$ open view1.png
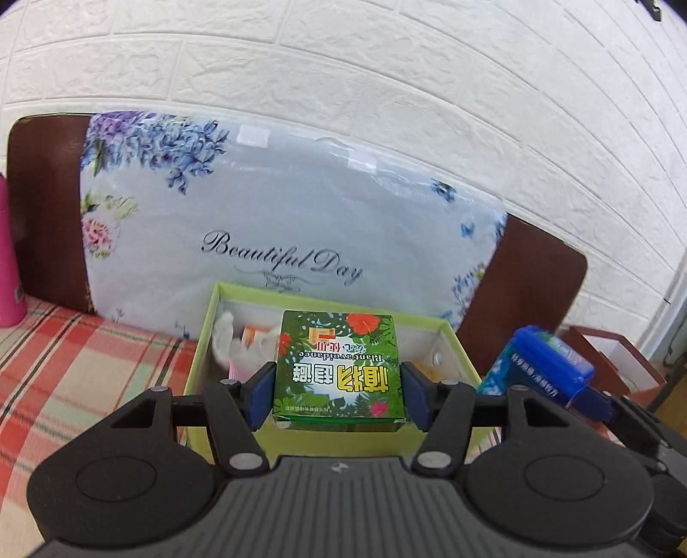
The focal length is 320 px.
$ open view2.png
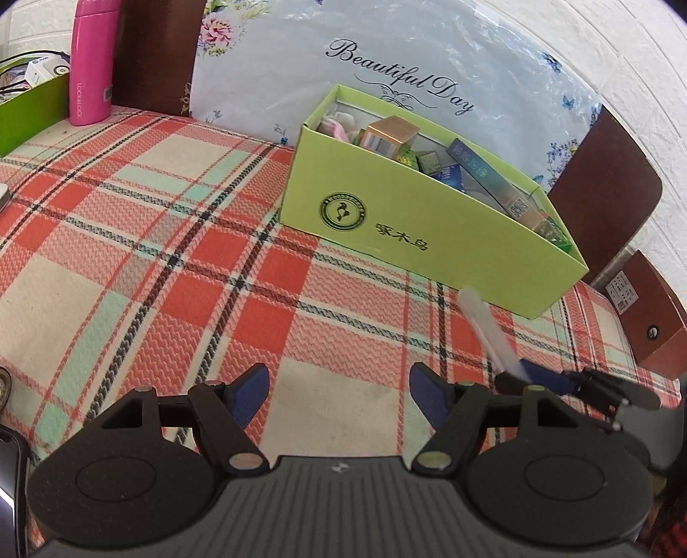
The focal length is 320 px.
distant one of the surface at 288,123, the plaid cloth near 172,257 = surface at 288,123
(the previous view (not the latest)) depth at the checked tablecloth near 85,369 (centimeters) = 26
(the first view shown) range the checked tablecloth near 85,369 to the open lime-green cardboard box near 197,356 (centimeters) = 17
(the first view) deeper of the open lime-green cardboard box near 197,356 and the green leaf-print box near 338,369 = open lime-green cardboard box
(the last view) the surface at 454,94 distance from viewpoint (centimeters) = 29
